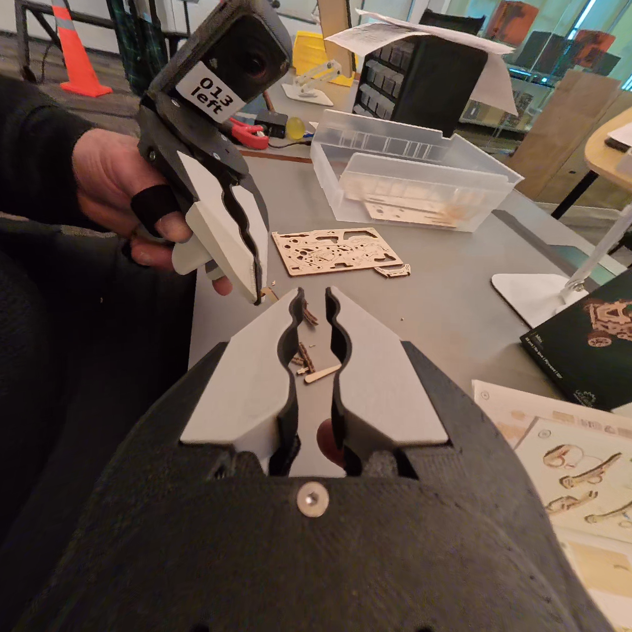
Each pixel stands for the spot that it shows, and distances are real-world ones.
the spot at (376,123) to the spot at (630,303) straight line: 0.468 meters.
range to the spot at (539,153): 2.635 meters.
straight-line distance the spot at (68,174) to the spot at (89,83): 3.505 meters.
the spot at (89,83) vs the spot at (340,474) closest: The spot at (340,474).
the spot at (622,293) z-depth: 0.235 meters.
estimated depth of the spot at (68,174): 0.190 meters.
nearest to cam (the spot at (376,123)|the spot at (630,303)): The spot at (630,303).
